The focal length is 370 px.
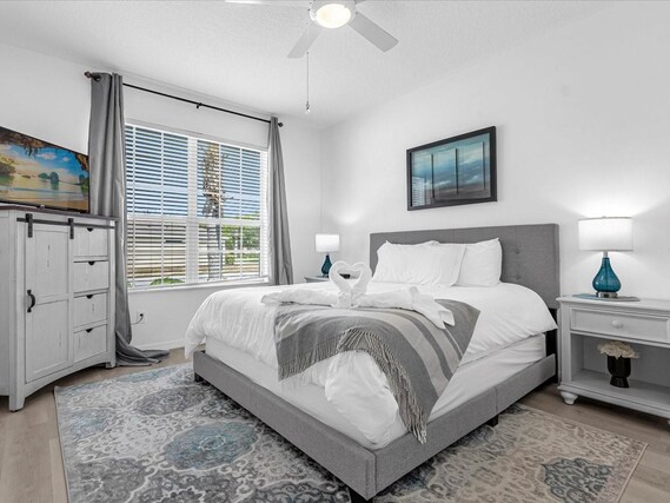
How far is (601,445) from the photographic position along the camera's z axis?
1.90 meters

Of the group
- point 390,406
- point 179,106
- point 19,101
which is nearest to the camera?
point 390,406

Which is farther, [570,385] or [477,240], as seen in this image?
[477,240]

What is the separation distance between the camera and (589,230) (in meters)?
2.42

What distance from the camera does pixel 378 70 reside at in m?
3.56

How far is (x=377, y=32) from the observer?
242 centimetres

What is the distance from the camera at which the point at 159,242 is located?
395 cm

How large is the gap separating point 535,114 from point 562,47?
1.67 ft

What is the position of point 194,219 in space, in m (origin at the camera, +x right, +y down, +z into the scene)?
(-1.59, -0.36, 4.18)

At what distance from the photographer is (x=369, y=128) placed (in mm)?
4553

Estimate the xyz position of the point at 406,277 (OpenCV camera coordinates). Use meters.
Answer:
(0.66, 0.24, 3.38)

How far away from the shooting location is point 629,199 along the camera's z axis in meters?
2.56

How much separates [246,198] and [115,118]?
5.22 ft

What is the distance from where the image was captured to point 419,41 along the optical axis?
10.1ft

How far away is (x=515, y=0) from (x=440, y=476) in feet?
9.94

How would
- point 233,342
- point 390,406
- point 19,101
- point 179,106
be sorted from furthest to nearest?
point 179,106 → point 19,101 → point 233,342 → point 390,406

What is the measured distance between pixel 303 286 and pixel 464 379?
1.49 metres

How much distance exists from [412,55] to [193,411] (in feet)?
11.0

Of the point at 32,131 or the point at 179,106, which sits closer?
the point at 32,131

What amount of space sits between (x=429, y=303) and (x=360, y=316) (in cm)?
41

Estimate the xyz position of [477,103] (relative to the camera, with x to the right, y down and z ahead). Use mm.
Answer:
(1338, -1394, 3445)

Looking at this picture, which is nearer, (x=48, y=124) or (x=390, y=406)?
(x=390, y=406)

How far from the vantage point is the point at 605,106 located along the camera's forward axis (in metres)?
2.66
